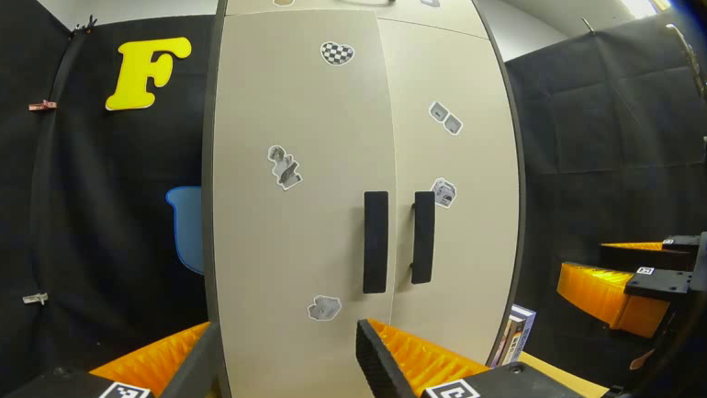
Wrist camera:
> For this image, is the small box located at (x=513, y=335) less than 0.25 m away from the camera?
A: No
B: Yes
A: No
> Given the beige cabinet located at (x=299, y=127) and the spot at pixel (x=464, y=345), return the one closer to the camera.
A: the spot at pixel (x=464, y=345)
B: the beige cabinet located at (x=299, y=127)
B: the beige cabinet located at (x=299, y=127)
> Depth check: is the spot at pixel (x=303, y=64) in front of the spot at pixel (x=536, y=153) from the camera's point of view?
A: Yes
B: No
A: Yes
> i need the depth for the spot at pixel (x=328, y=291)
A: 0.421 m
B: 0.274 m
A: 0.421 m
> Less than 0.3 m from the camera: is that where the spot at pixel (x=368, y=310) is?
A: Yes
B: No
B: No
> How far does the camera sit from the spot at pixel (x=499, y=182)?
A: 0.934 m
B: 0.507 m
B: 0.507 m
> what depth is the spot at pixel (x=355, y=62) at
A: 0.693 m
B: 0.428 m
B: 0.428 m
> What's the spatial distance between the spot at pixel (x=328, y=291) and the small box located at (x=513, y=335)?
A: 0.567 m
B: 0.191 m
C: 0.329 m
A: 0.567 m
